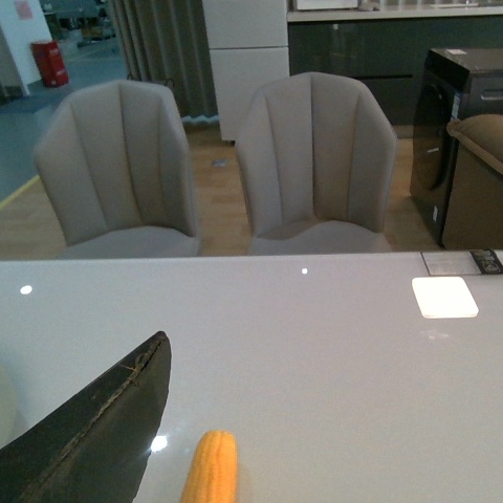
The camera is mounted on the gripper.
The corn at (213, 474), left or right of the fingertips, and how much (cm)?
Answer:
9.2 to the left
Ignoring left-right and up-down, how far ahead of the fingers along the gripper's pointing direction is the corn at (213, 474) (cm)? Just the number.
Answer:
14.7
